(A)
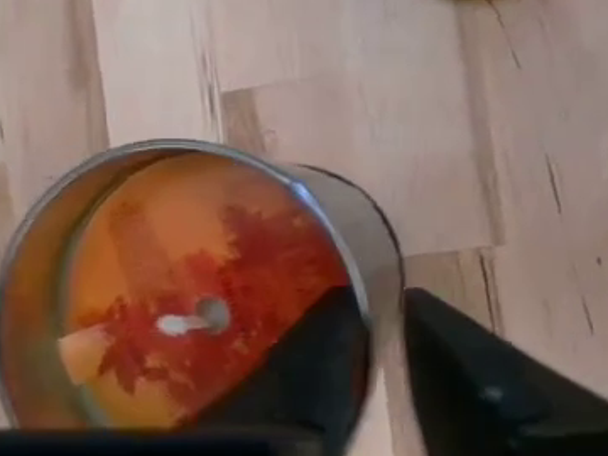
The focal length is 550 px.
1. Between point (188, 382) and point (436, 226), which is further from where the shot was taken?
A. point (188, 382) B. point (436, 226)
B. point (436, 226)
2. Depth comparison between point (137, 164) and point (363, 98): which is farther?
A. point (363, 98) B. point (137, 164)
A. point (363, 98)
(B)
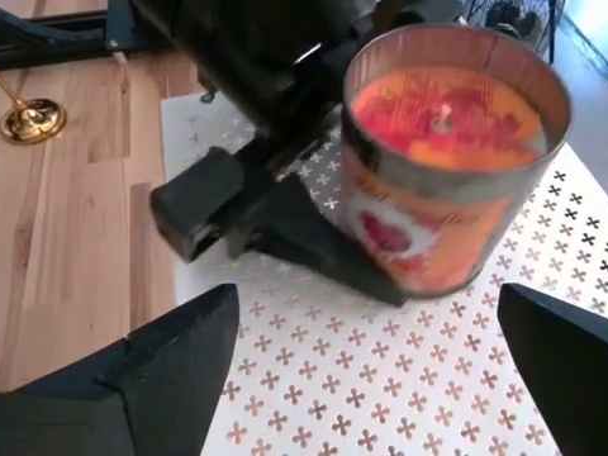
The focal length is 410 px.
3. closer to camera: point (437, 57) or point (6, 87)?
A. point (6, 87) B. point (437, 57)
B. point (437, 57)
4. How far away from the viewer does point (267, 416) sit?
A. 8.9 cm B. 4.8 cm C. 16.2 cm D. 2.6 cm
C. 16.2 cm
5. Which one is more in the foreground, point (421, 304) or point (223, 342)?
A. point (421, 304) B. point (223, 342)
B. point (223, 342)
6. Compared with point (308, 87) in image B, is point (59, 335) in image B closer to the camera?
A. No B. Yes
A. No
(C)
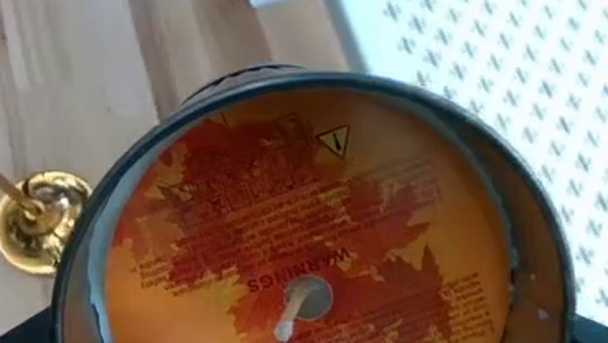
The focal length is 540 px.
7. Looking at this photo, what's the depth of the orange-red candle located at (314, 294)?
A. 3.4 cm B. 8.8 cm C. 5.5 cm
B. 8.8 cm
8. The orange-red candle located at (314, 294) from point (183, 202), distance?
2.6 cm
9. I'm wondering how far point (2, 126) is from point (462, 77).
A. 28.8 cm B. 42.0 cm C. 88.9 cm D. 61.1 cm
A. 28.8 cm
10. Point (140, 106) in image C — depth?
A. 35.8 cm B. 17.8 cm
A. 35.8 cm
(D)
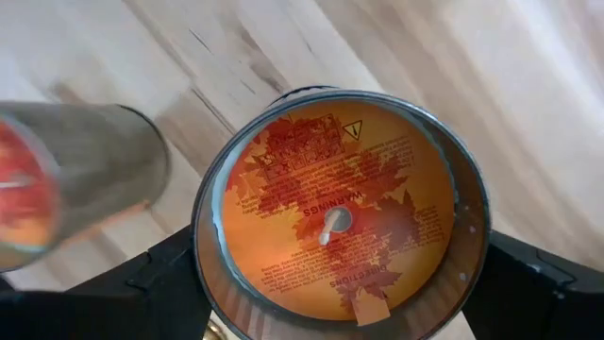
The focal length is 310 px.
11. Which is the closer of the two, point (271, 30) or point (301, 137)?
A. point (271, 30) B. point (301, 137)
B. point (301, 137)
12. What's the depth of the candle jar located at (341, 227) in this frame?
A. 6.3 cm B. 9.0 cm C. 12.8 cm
B. 9.0 cm
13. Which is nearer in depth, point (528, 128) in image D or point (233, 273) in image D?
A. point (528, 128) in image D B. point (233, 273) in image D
B. point (233, 273) in image D
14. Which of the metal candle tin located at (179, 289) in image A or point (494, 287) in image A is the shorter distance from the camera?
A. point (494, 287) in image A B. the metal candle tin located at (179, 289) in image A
B. the metal candle tin located at (179, 289) in image A
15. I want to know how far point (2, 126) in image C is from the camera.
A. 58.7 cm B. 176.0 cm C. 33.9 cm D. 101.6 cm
C. 33.9 cm
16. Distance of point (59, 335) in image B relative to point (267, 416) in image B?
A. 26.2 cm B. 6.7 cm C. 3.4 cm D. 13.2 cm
A. 26.2 cm
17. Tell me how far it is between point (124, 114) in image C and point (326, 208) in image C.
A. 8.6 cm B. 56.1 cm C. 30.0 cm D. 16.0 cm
C. 30.0 cm
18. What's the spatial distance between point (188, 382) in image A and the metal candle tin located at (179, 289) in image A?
2.0 cm
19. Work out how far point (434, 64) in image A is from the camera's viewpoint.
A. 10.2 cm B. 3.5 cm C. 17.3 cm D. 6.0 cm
C. 17.3 cm
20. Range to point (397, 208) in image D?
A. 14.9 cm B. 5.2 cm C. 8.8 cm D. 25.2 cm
C. 8.8 cm
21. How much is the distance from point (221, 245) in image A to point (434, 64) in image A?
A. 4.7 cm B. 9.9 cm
B. 9.9 cm
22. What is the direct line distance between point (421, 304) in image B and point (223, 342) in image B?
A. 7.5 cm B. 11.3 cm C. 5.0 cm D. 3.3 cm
B. 11.3 cm
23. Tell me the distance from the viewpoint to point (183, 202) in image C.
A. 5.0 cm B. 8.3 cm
B. 8.3 cm
